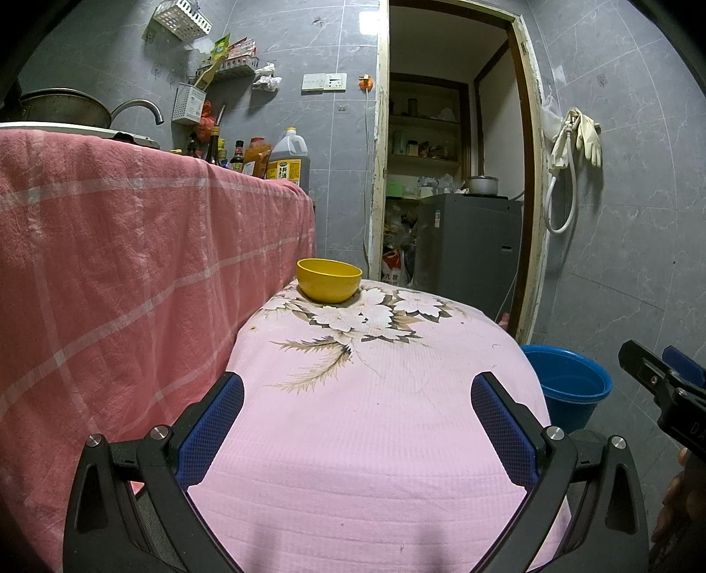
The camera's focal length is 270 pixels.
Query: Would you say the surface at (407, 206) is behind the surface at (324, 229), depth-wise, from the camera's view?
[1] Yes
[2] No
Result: [1]
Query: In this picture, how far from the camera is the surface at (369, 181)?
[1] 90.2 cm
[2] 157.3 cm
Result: [1]
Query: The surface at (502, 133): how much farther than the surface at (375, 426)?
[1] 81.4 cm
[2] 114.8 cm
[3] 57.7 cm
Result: [2]
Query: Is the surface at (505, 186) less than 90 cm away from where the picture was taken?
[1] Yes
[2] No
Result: [2]
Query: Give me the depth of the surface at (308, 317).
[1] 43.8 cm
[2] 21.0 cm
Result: [1]
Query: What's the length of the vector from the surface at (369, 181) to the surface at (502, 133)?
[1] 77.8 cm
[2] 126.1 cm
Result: [2]
